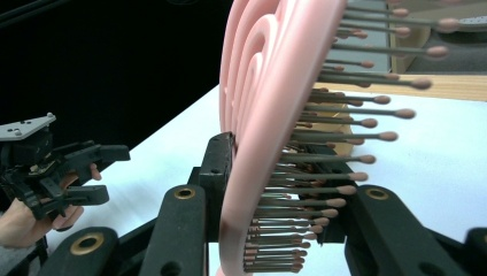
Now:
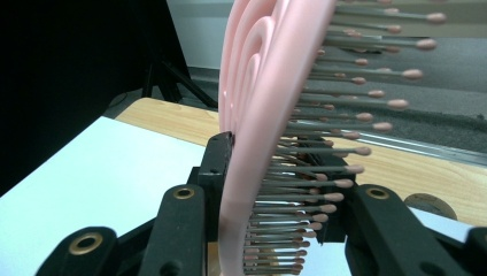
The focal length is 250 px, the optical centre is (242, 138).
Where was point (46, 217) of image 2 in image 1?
[193, 131]
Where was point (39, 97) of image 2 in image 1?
[170, 94]
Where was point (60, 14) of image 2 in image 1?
[188, 32]
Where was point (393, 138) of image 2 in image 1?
out of view
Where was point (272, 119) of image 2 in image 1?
moved
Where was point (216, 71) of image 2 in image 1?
hidden
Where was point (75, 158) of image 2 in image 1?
[207, 104]
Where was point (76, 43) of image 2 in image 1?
[196, 53]
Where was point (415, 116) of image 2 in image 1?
out of view
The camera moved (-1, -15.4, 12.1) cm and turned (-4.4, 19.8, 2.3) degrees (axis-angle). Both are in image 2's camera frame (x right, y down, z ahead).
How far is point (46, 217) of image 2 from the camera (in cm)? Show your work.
Same point in image 1: (193, 131)
Lens distortion: small
Corrected for the turn = (193, 131) rotated by (4.4, -19.8, -2.3) degrees = (91, 113)
Shift in y = 113 − 217 = -104 px
Pixels from centre = 113 − 138 = -25 px
Depth = (focal length × move down − pixels from centre × move ahead) / shift = (250 × (-15.4) − (-25) × 12.1) / (-104) = (-3850 − (-302.5)) / (-104) = -3547.5 / (-104) = 34.1 cm
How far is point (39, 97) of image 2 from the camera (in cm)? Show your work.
Same point in image 1: (170, 94)
Lens distortion: small
Corrected for the turn = (170, 94) rotated by (4.4, -19.8, -2.3) degrees = (56, 69)
Shift in y = 69 − 97 = -28 px
Pixels from centre = 69 − 138 = -69 px
Depth = (focal length × move down − pixels from centre × move ahead) / shift = (250 × (-15.4) − (-69) × 12.1) / (-28) = (-3850 − (-834.9)) / (-28) = -3015.1 / (-28) = 107.7 cm
